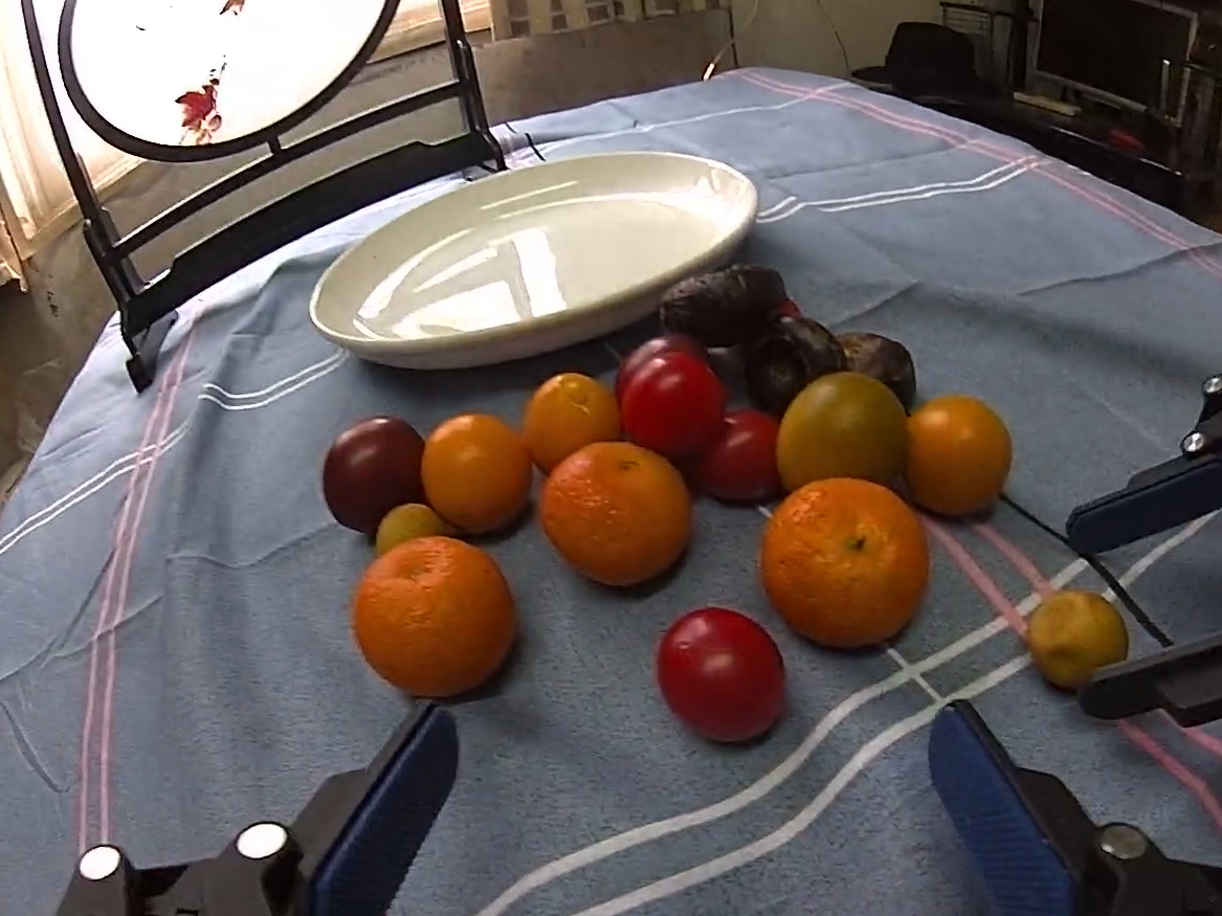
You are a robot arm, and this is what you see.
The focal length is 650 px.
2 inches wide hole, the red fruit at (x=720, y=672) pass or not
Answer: yes
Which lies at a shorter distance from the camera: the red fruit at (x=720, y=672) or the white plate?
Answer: The red fruit.
